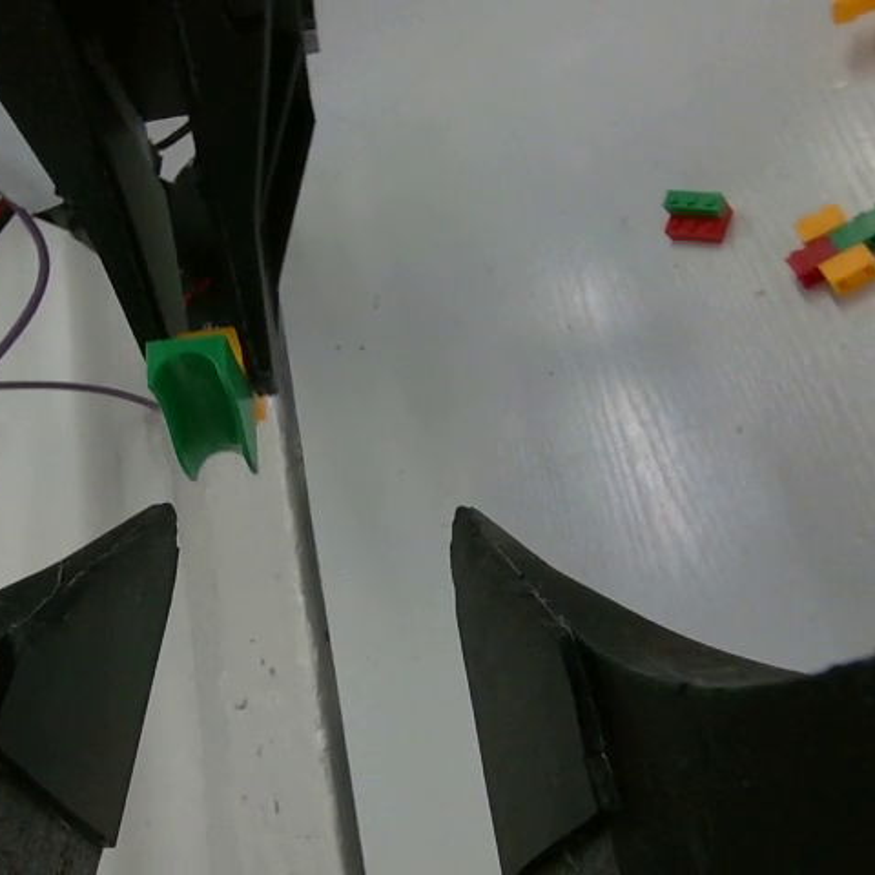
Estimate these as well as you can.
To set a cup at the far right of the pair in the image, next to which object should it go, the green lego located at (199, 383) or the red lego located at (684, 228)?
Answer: the red lego
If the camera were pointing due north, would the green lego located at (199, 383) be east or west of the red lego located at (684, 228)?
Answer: west
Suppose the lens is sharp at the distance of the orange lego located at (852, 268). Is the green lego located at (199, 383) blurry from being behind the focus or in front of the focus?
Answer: in front of the focus
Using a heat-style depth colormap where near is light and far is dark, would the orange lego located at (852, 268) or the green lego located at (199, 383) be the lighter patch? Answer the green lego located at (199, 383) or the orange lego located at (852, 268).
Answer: the green lego
